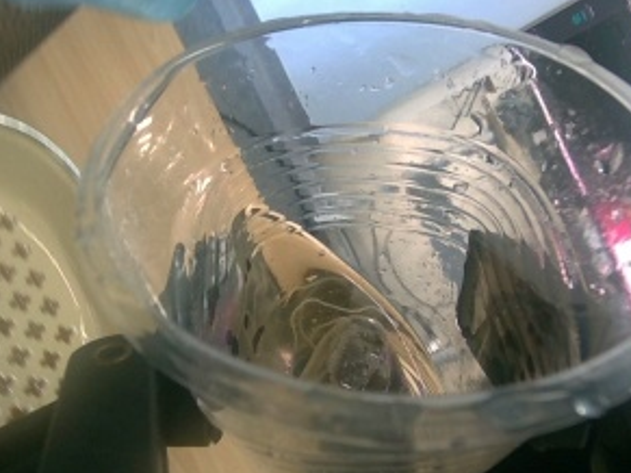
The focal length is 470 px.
Please verify whether the lens is less than 300 millimetres from pixel <53, 385>.
yes
What's the straight distance from pixel <547, 14> over to pixel <89, 122> (millimetres)?
1550 millimetres
Depth to pixel <83, 64>, please. Measure in millimetres.
377 millimetres
For this image, determine the depth of pixel <547, 14>. Measure in millimetres.
1466 millimetres
